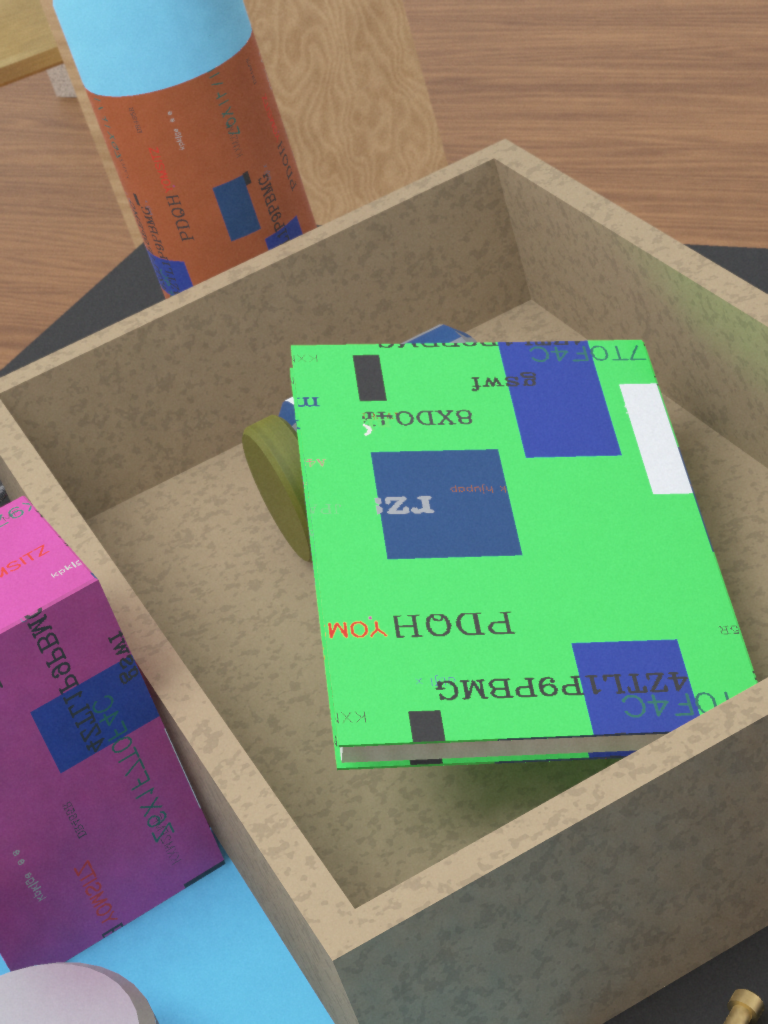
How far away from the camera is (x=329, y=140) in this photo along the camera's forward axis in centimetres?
238.9

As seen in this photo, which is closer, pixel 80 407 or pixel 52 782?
pixel 52 782

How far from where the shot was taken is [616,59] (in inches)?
117.56

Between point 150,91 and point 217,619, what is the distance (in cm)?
22.4

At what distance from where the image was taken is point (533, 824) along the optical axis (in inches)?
20.96

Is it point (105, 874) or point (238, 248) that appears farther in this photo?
point (238, 248)

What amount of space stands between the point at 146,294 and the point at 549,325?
0.785 ft

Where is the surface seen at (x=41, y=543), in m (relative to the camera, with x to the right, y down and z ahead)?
(-0.106, 0.010, 0.616)

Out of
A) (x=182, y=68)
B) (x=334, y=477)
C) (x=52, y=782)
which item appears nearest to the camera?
(x=52, y=782)

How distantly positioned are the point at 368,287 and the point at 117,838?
0.312 metres

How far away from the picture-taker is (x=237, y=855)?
631 mm

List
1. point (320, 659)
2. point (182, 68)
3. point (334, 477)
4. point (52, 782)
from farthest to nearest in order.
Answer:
point (182, 68)
point (320, 659)
point (334, 477)
point (52, 782)

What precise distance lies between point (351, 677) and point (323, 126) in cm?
183.2

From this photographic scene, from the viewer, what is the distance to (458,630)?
0.635m

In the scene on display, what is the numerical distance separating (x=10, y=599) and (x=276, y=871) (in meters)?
0.121

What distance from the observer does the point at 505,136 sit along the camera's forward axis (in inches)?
113.25

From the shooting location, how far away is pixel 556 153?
2789 millimetres

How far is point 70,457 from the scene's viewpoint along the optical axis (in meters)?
0.836

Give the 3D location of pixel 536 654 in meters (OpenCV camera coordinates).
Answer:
(0.048, 0.045, 0.630)

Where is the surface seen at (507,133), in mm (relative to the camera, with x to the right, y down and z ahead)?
(178, -546, 2883)

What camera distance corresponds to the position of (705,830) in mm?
551

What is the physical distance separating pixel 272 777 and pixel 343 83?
181.5cm

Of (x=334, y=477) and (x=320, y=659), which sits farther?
(x=320, y=659)
